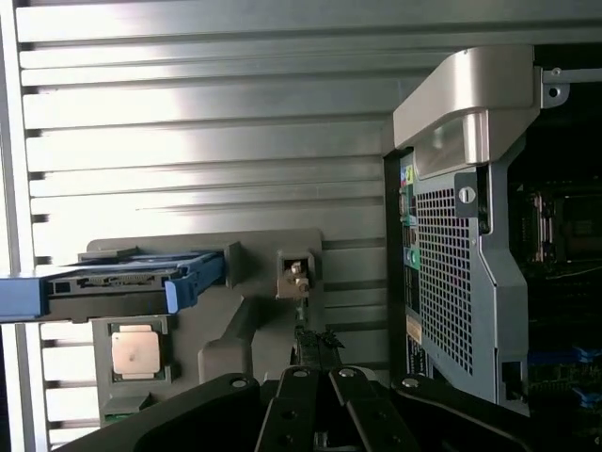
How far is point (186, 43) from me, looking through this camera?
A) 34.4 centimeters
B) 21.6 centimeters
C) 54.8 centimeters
A

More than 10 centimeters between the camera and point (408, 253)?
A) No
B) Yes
B

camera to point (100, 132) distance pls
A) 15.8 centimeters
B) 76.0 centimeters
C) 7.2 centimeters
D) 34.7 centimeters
D

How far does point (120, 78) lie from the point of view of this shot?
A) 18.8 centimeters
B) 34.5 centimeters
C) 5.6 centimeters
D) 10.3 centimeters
B

